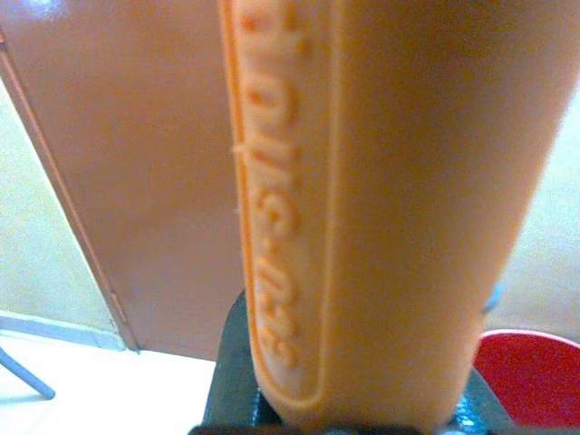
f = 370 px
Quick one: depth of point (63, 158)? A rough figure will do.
Estimated at 80 cm.
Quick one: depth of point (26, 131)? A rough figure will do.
Estimated at 78 cm.
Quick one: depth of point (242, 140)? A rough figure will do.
Estimated at 6 cm.
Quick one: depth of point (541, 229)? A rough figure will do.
Estimated at 57 cm.
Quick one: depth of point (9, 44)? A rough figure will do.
Estimated at 69 cm.
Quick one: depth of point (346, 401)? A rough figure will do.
Estimated at 7 cm.
